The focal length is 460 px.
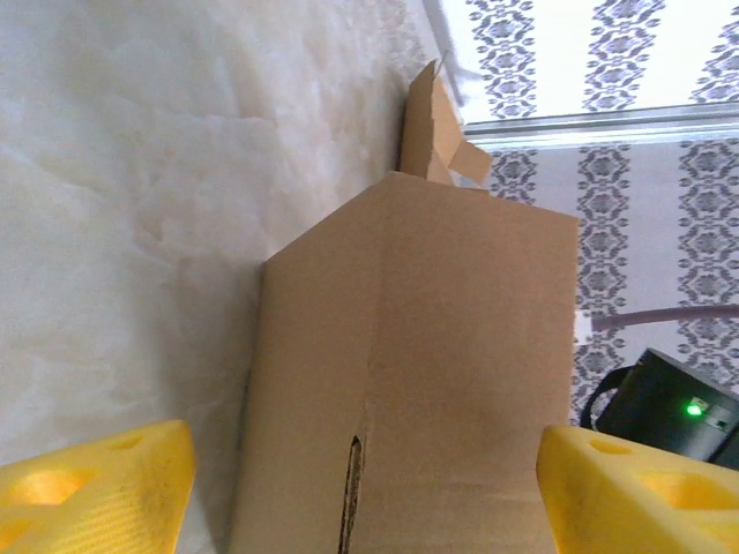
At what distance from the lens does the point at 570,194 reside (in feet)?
2.306

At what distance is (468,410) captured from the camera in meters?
0.101

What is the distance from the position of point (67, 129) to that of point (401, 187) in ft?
0.350

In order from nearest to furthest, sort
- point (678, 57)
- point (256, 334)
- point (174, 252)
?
point (174, 252), point (256, 334), point (678, 57)

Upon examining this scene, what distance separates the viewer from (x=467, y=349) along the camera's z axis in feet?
0.334

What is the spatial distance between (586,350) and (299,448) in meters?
0.622

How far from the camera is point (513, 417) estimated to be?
4.07 inches

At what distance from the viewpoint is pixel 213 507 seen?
205 mm

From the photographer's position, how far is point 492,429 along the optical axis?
10.2 centimetres

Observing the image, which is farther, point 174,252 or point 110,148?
point 174,252

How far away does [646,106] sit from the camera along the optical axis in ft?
2.137

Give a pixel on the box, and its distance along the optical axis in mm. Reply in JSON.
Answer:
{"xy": [366, 496], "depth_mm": 94}

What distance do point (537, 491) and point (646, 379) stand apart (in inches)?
7.54

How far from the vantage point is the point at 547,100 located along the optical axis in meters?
0.667

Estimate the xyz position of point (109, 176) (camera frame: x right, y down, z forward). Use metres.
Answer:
(-0.084, -0.035, 0.149)

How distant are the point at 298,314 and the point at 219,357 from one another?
0.066 m

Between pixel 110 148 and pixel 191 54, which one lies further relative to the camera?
pixel 191 54

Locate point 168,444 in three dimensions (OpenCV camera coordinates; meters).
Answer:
(-0.036, 0.030, 0.084)
